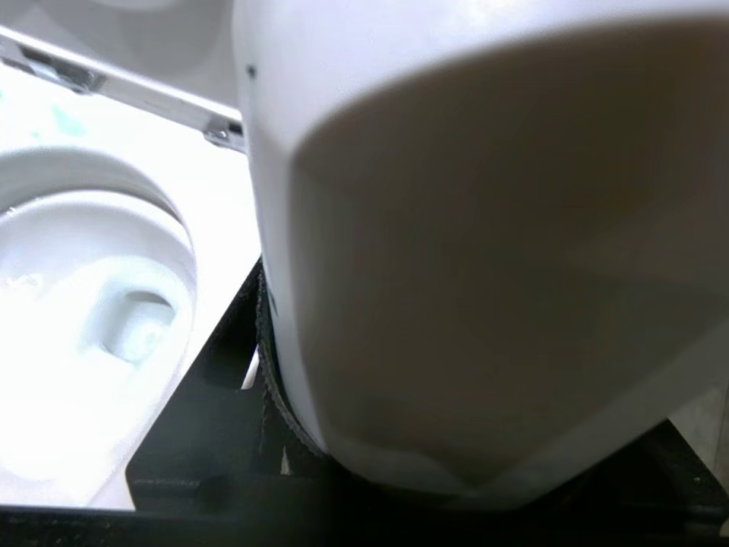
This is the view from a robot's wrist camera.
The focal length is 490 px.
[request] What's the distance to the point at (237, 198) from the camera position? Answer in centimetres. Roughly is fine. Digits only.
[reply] 41
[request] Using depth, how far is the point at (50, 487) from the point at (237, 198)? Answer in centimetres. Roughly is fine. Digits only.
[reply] 30
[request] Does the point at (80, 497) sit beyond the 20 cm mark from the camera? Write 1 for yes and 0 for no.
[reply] 1
